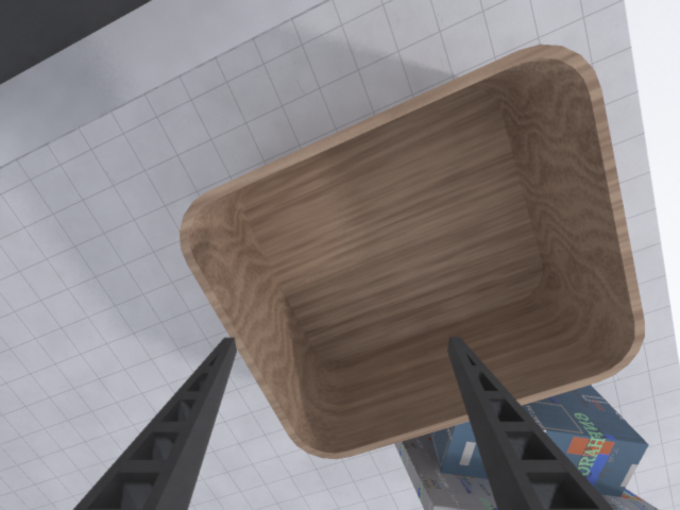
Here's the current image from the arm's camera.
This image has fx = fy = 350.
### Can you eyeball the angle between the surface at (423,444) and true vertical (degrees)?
Roughly 26 degrees.

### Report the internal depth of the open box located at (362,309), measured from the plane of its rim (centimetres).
Roughly 9 cm.

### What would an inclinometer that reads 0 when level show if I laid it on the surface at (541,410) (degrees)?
Roughly 90 degrees.

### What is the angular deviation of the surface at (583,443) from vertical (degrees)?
Roughly 90 degrees.

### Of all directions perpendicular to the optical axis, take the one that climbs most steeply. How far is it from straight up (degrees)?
Roughly 72 degrees.

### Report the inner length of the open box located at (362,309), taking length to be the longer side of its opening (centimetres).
Roughly 20 cm.

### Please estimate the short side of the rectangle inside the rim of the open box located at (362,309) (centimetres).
Roughly 17 cm.

